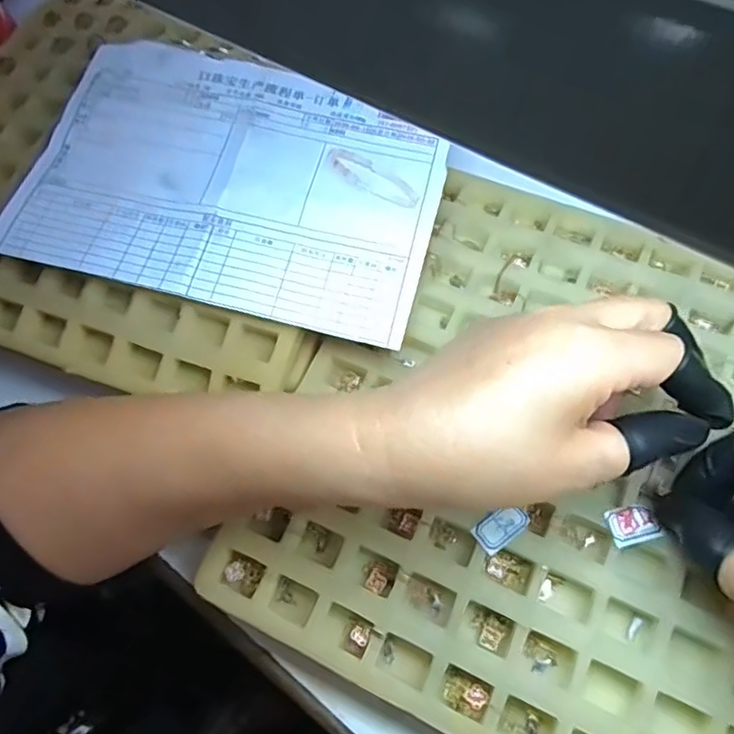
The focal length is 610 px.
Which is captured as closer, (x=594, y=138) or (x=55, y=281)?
(x=55, y=281)

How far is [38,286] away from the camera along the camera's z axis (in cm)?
30.6

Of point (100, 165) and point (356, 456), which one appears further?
point (100, 165)

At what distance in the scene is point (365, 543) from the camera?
273mm

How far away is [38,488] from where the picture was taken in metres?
0.228

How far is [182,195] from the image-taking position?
314mm

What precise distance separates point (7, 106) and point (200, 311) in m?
0.194

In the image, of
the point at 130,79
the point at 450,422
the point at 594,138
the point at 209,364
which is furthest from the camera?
the point at 594,138

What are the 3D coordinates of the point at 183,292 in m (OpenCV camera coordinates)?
(-0.087, -0.036, 0.289)

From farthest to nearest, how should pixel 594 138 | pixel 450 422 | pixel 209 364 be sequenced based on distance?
pixel 594 138 → pixel 209 364 → pixel 450 422

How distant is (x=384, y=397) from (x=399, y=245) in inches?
4.34

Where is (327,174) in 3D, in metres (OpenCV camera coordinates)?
(-0.021, -0.101, 0.319)

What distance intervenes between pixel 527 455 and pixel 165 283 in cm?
18.8

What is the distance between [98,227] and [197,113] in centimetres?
8.7

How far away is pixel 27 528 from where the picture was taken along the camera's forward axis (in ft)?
0.752

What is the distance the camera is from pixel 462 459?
19.7cm

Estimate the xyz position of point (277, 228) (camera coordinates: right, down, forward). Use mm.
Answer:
(-45, -70, 306)

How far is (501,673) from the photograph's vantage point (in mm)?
243

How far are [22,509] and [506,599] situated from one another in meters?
0.194

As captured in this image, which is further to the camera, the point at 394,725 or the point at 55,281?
the point at 55,281

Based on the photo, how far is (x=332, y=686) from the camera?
0.260m

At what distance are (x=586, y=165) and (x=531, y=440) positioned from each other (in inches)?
20.67

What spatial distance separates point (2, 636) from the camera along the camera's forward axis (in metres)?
0.232
